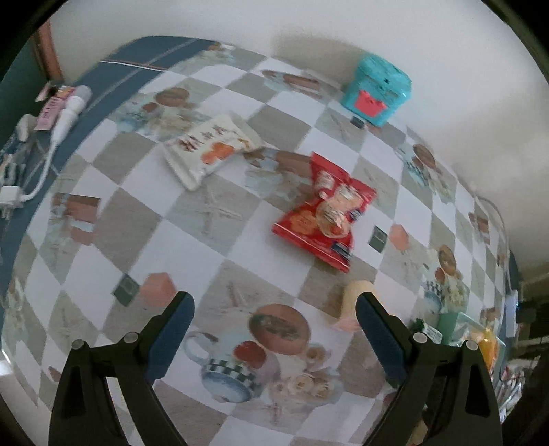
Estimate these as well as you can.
Question: What is the distance between the camera and the red snack bag @ column 324, row 211?
Answer: 0.152 metres

Question: How much more depth does the teal box @ column 377, row 91 have than the spot at column 320, row 374?
Answer: 0.048 metres

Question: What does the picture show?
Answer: A few snack packets and other small items lie on a patterned cloth with checks, flowers and cups, with dark gripper fingers at the lower edge.

Question: Out of the spot at column 417, row 111 and the spot at column 306, row 350, which is closer in?
Answer: the spot at column 306, row 350

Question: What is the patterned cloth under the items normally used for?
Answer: It is normally used to cover and protect a table.

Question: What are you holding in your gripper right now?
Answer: Nothing that I can see.

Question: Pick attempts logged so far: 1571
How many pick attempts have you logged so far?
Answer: I have logged 1571 pick attempts so far.

